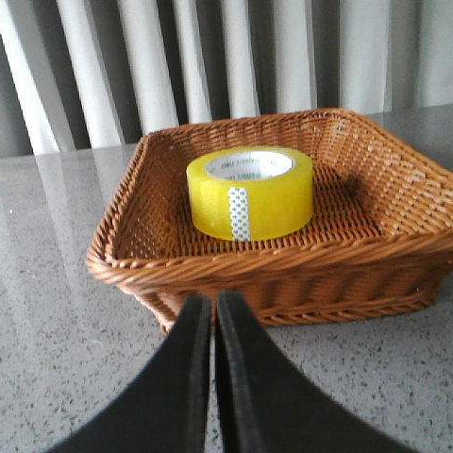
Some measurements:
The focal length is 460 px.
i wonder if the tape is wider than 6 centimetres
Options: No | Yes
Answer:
Yes
